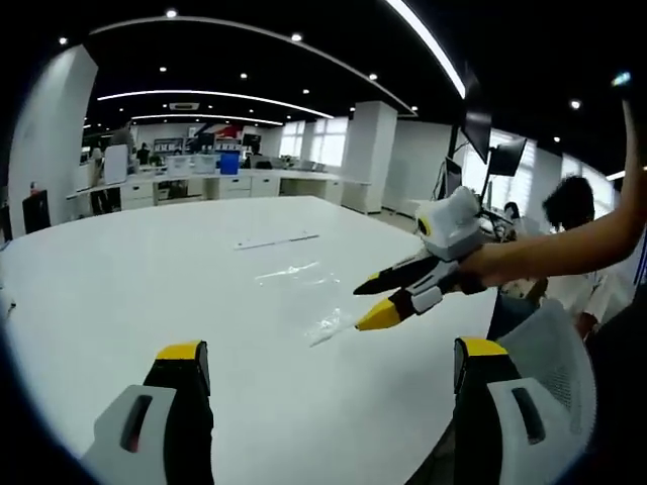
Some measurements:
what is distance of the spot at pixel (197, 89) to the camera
329.2 cm
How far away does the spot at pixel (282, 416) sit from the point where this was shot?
17.5 cm
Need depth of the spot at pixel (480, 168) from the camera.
355.2 cm
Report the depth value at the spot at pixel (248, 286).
39.7 cm
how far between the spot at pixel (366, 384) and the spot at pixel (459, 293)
39.7 cm
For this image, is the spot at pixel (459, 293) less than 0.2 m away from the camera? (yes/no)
no
